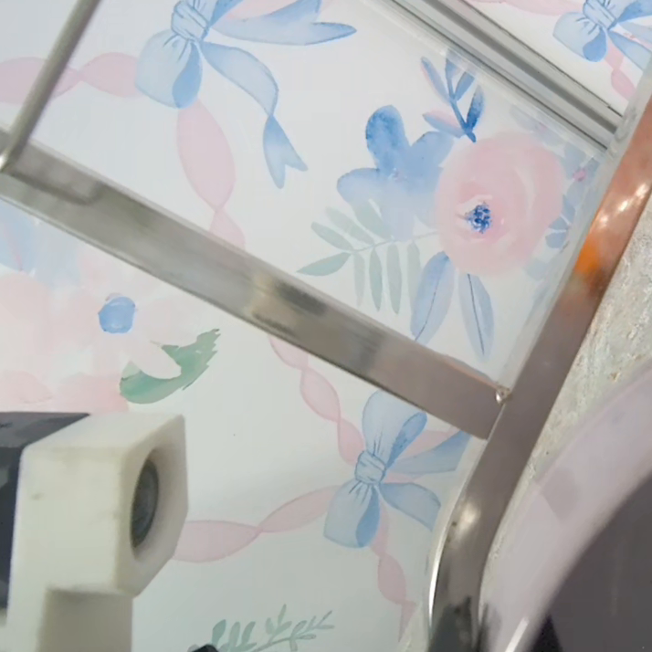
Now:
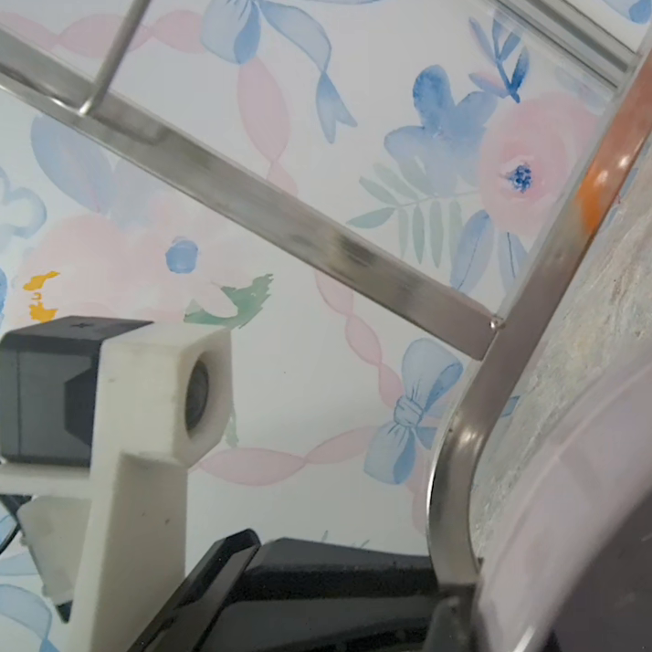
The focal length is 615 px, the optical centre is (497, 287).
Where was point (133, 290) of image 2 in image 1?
[62, 354]
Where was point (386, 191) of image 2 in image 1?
[340, 236]
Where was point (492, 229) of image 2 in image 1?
[452, 271]
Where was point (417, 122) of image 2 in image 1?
[371, 164]
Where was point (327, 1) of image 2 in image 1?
[272, 42]
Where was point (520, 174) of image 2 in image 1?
[479, 214]
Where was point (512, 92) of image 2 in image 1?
[468, 131]
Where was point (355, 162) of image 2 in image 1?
[306, 206]
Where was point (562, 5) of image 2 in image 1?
[515, 43]
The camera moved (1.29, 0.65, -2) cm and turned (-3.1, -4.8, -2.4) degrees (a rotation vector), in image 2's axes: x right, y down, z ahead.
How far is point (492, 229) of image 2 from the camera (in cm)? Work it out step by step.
Same point in image 1: (452, 271)
Lens distortion: small
Without the rotation = (452, 271) rotated by (3.1, 4.8, 2.4) degrees = (505, 237)
Disparity in x = 505 - 492 = 13 px
Pixels from centre = 505 - 497 = 8 px
Depth = (focal length * move right - pixels from centre * move ahead) / disparity = (615 * 1.29 - 8 * (-2)) / 13 = (793.35 - (-16)) / 13 = 809.35 / 13 = 62.3 cm
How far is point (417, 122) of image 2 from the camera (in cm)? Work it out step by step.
Same point in image 1: (371, 164)
Lens distortion: small, but non-square pixels can throw off triangulation
Depth ≈ 60.5 cm
